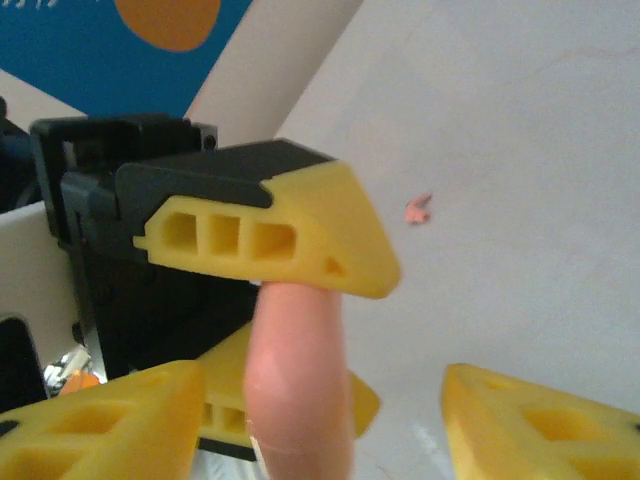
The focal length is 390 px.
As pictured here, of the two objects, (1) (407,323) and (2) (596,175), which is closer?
(2) (596,175)

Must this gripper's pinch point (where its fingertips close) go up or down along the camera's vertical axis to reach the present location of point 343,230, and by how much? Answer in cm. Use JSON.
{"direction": "up", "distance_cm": 3.6}

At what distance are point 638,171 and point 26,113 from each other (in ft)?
2.38

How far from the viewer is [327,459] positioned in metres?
0.08

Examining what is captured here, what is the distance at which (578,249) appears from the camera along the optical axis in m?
0.25

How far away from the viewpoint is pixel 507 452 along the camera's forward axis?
63 millimetres

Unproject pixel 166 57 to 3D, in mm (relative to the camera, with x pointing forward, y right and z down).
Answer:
(610, -237, -286)

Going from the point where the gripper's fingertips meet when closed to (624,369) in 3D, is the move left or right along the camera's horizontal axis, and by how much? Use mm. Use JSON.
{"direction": "right", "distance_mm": 167}

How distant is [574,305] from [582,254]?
0.112 feet

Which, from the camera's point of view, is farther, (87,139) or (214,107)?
(214,107)

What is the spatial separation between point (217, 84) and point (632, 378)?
65.5cm

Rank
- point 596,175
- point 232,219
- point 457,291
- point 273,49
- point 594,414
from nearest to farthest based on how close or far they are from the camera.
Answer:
point 594,414 < point 232,219 < point 596,175 < point 457,291 < point 273,49

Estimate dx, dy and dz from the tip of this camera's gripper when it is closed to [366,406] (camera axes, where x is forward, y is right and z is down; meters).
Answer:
(0.022, 0.013, 0.016)

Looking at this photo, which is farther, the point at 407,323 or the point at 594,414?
the point at 407,323

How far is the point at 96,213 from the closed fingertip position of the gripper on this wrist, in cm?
7.2

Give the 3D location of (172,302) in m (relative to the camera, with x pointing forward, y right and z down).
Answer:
(0.143, -0.053, 0.023)

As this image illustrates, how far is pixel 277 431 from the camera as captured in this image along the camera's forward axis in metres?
0.08

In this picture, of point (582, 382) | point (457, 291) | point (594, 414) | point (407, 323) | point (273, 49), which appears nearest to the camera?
point (594, 414)

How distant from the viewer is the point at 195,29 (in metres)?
0.61

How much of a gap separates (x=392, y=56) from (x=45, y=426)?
531 mm

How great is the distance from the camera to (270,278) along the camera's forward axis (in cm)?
9.3

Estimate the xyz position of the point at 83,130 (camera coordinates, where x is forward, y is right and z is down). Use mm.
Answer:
(110, -67, -31)

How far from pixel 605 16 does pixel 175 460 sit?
404 mm

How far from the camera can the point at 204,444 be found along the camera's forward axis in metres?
0.12

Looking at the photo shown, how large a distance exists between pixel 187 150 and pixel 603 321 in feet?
0.81

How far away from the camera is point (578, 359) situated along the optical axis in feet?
0.76

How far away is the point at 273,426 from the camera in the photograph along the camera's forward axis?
7.6 centimetres
